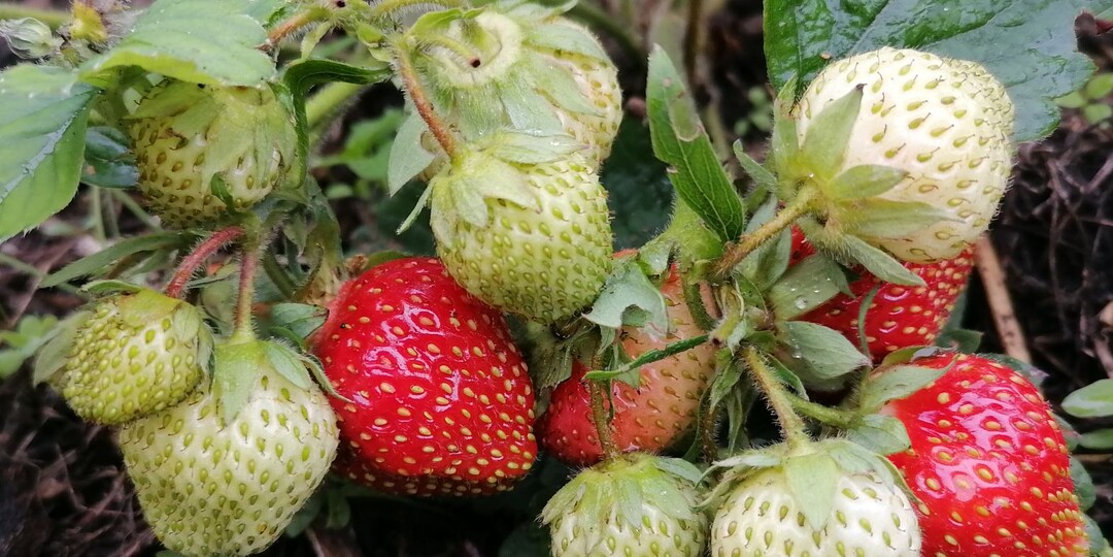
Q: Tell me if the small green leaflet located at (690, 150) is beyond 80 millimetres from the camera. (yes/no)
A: Yes.
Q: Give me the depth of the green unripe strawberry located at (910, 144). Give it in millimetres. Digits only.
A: 172
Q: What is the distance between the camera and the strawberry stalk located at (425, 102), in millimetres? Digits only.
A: 181
